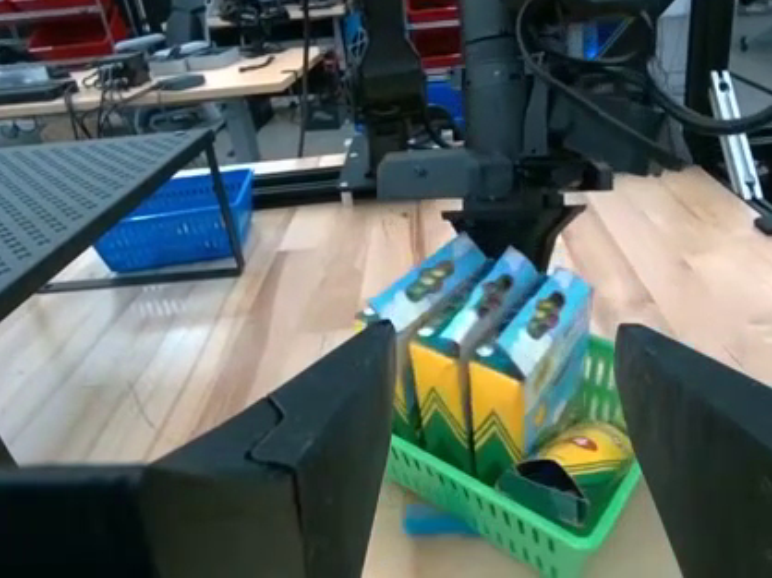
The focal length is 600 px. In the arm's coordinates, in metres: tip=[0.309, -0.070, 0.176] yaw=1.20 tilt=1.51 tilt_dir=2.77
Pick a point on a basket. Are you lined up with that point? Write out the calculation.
Basket: at (553, 543)
Going straight down, the gripper lands: below the picture
Error right in the picture: about 0.014 m
Error up in the picture: about 0.080 m
Picture right, in the arm's axes = (cos(yaw), sin(yaw)) = (cos(1.20), sin(1.20)) = (0.362, 0.932)
Picture up, in the arm's axes = (-sin(yaw), cos(yaw)) = (-0.932, 0.362)
Move = error right * picture right + error up * picture up = 0.014 * (0.362, 0.932) + 0.080 * (-0.932, 0.362) = (-0.069, 0.042) m
Goal = tip + move = (0.309, -0.070) + (-0.069, 0.042) = (0.240, -0.028) m
Length of the move = sqrt((-0.069)^2 + 0.042^2) = 0.081 m
Lined up (within 0.02 m)? 0.081 >= 0.02, so no
